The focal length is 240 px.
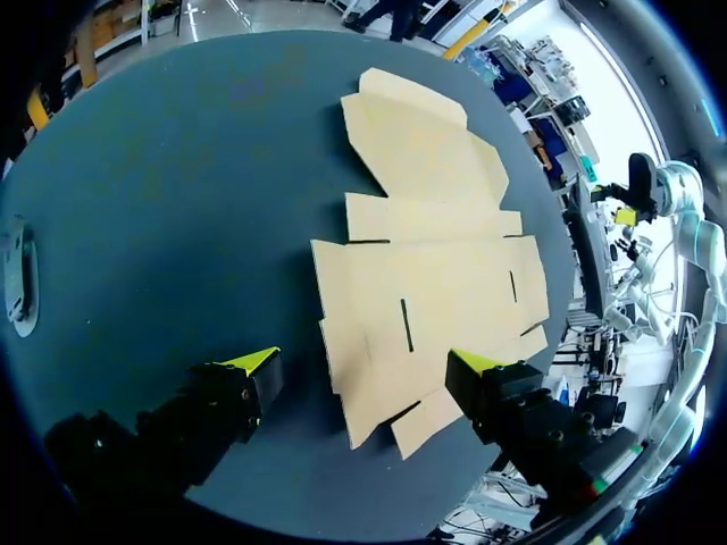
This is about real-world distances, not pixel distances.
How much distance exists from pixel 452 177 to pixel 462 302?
0.144 m

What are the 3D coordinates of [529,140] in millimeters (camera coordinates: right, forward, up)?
(2622, 2760, 2013)

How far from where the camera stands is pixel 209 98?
0.469ft

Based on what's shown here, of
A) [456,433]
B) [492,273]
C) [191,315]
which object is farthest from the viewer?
[492,273]

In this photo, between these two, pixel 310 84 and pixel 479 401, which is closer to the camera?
pixel 479 401

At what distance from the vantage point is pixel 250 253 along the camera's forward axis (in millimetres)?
145

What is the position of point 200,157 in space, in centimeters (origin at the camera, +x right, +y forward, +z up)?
(-12.5, 13.6, 8.3)

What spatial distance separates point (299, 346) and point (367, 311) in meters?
0.055

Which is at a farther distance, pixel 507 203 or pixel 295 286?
pixel 507 203

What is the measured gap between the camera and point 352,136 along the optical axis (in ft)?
0.600

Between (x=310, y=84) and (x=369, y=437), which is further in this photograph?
(x=310, y=84)

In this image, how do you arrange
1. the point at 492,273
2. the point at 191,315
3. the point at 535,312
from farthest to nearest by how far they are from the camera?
the point at 535,312 → the point at 492,273 → the point at 191,315

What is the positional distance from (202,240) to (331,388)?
0.436ft

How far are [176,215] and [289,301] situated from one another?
101mm

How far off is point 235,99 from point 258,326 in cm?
19.8

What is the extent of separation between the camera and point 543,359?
308mm

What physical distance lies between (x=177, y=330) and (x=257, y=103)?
0.643 feet

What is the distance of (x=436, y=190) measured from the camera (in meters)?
0.236

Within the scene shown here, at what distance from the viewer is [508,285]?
0.271 metres

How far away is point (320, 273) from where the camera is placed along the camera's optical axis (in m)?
0.138

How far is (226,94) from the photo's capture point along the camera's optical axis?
0.151 metres

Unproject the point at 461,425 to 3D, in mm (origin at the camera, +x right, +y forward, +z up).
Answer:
(101, 197, -167)

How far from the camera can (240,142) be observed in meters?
0.153
